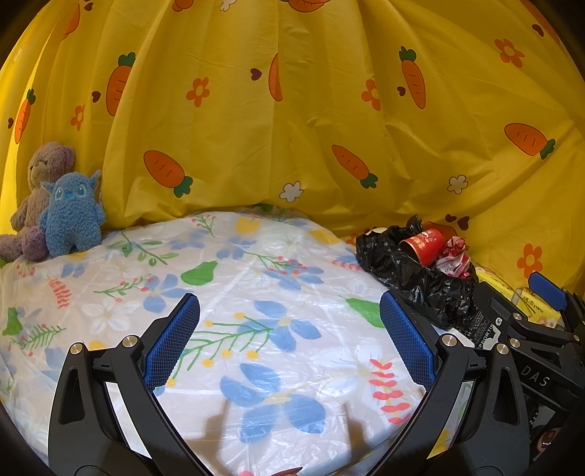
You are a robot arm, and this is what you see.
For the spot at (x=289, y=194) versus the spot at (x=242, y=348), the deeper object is the spot at (x=289, y=194).
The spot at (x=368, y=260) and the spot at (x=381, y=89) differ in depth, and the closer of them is the spot at (x=368, y=260).
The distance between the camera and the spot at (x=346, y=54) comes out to 42.9 centimetres.
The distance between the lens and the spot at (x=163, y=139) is 48.4 centimetres.
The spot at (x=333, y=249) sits 49.4 centimetres from the camera.
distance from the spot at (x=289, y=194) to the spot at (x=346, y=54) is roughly 42.4 centimetres
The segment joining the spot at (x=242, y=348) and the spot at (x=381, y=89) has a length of 68.5 centimetres.
